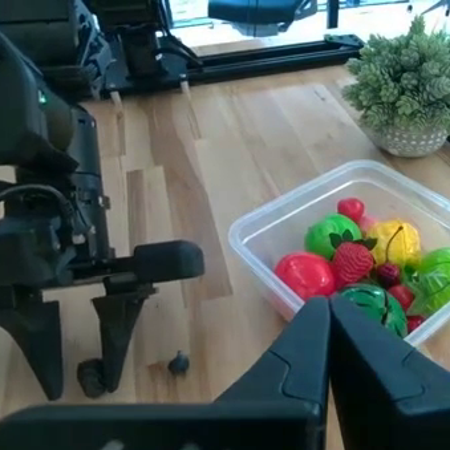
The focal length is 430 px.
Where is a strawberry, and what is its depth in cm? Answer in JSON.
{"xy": [352, 264], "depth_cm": 35.7}
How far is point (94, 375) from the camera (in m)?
0.312
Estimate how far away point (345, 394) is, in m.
0.085
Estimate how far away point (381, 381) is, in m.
0.064
